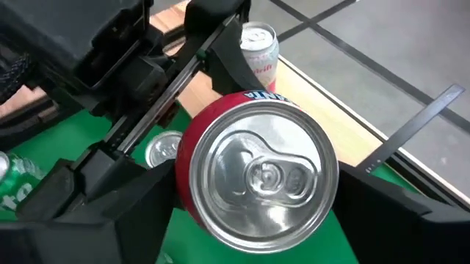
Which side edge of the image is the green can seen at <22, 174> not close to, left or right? right
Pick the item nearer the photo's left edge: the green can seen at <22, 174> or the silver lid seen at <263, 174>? the green can
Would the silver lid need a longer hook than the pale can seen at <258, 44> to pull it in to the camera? no
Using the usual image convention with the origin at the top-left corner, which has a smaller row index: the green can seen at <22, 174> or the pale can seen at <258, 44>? the pale can
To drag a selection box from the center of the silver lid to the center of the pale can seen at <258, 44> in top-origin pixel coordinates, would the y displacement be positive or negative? negative
